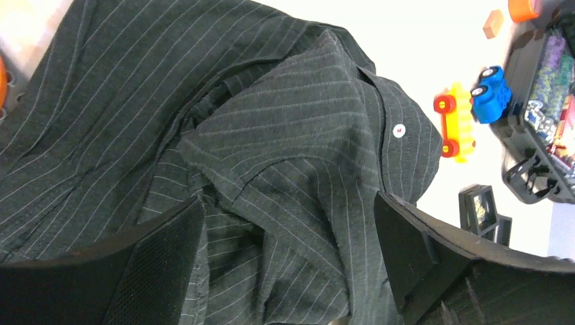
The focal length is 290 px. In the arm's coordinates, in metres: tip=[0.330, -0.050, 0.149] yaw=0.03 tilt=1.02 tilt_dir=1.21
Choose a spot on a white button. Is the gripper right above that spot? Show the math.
White button: pixel (400, 128)
Spot straight below the gripper: (239, 192)
Error right in the picture ≈ 0.127 m
Error up in the picture ≈ 0.052 m
Picture right, in the arm's axes = (cos(yaw), sin(yaw)) = (cos(0.03), sin(0.03)) = (1.000, 0.030)
Picture up, in the arm's axes = (-sin(yaw), cos(yaw)) = (-0.030, 1.000)
Move = error right × picture right + error up × picture up = 0.127 × (1.000, 0.030) + 0.052 × (-0.030, 1.000) = (0.125, 0.056) m
Target = tip + move = (0.330, -0.050) + (0.125, 0.056) = (0.455, 0.006) m
Distance to move = √(0.125² + 0.056²) = 0.137 m
Lined up (within 0.02 m)? 0.137 ≥ 0.02, so no
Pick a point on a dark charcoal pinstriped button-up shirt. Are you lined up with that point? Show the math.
Dark charcoal pinstriped button-up shirt: pixel (182, 116)
Spot straight below the gripper: (239, 192)
Error right in the picture ≈ -0.032 m
Error up in the picture ≈ 0.058 m
Picture right, in the arm's axes = (cos(yaw), sin(yaw)) = (cos(0.03), sin(0.03)) = (1.000, 0.030)
Picture up, in the arm's axes = (-sin(yaw), cos(yaw)) = (-0.030, 1.000)
Move = error right × picture right + error up × picture up = -0.032 × (1.000, 0.030) + 0.058 × (-0.030, 1.000) = (-0.034, 0.057) m
Target = tip + move = (0.330, -0.050) + (-0.034, 0.057) = (0.296, 0.007) m
Distance to move = √((-0.034)² + 0.057²) = 0.066 m
Lined up (within 0.02 m)? 0.066 ≥ 0.02, so no
